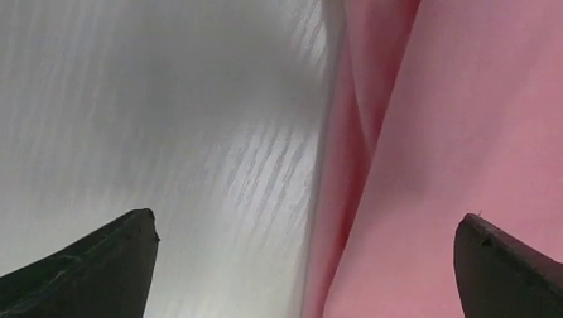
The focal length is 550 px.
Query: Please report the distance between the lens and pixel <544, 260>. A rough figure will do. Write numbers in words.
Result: eleven centimetres
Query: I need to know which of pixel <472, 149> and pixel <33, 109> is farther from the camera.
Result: pixel <472, 149>
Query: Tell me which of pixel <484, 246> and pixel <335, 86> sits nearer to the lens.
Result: pixel <484, 246>
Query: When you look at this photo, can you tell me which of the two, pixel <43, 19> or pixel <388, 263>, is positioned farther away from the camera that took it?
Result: pixel <388, 263>
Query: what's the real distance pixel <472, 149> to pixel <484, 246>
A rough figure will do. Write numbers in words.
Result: six centimetres
